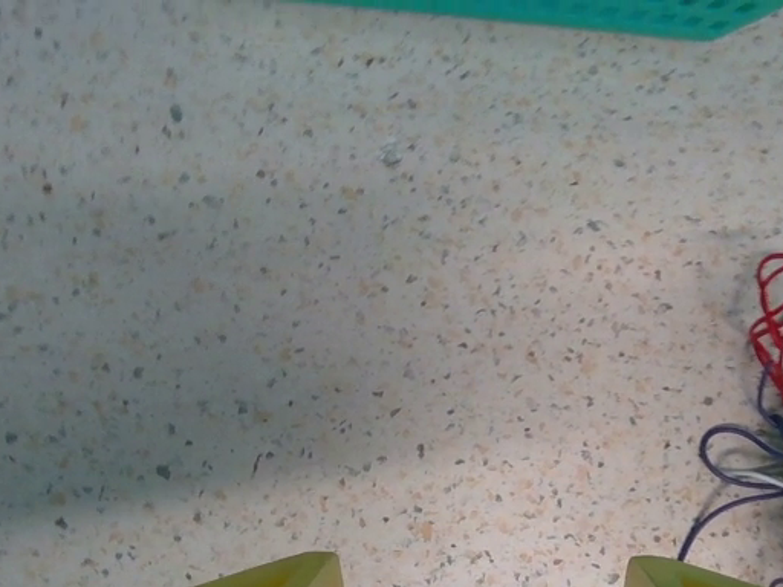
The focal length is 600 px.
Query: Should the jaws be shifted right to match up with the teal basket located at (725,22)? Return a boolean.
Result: True
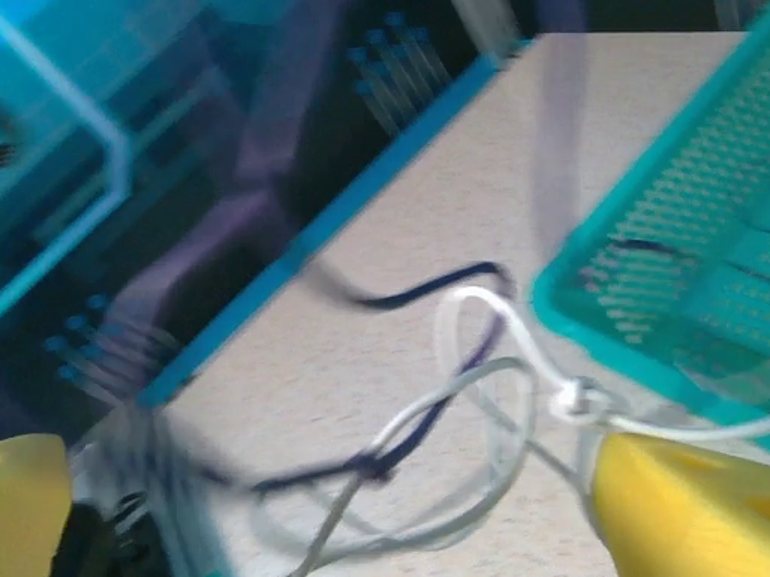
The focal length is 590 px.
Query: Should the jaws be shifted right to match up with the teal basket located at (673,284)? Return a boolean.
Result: True
